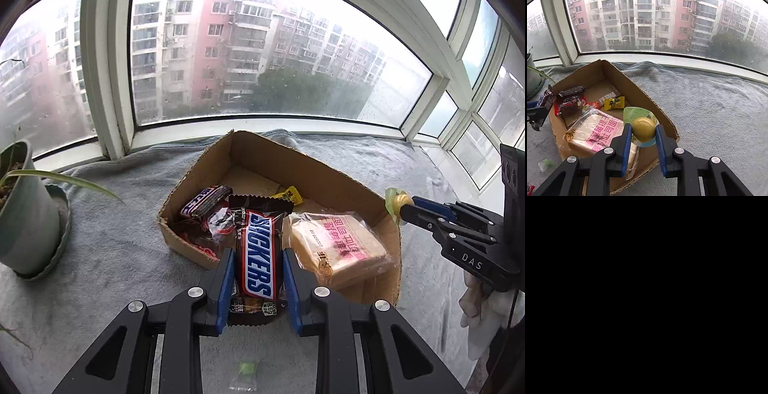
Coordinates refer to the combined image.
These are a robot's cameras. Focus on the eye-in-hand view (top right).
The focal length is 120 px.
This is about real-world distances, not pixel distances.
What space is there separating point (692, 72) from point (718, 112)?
146 millimetres

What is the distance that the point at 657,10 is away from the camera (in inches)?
10.21

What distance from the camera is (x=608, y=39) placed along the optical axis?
335 millimetres

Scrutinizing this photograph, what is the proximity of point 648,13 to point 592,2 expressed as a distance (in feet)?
0.530

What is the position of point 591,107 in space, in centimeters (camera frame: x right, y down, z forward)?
(-10.3, 1.9, 21.0)

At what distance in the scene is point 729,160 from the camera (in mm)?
185

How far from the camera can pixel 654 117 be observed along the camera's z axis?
139 mm

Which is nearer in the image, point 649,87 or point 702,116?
point 702,116

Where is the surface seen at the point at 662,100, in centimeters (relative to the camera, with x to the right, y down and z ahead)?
(3.5, 0.6, 28.0)

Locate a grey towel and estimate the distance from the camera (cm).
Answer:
(720, 110), 26.3 cm

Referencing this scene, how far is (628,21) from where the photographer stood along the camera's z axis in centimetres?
29.0

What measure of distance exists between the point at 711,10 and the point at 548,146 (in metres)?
0.532

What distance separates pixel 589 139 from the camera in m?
0.158

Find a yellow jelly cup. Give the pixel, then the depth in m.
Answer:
[643,129], 0.119 m

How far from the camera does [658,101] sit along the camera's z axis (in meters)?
0.279

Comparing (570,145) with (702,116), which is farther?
(702,116)

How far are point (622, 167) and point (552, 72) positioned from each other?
1.524 ft

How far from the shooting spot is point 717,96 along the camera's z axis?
290mm

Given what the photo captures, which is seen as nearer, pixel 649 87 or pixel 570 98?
pixel 570 98
